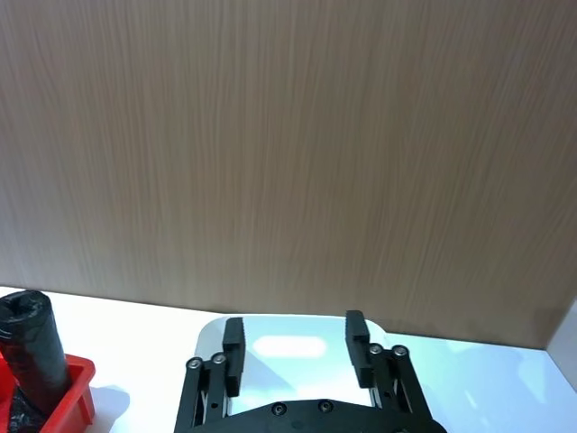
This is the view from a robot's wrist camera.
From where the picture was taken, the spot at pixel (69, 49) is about 37.6cm away.
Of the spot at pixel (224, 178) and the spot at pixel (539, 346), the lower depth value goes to the spot at pixel (224, 178).
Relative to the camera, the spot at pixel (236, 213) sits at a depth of 45.2cm.
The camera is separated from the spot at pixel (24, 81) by 39.7cm.
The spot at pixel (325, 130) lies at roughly 39.3cm from the camera.
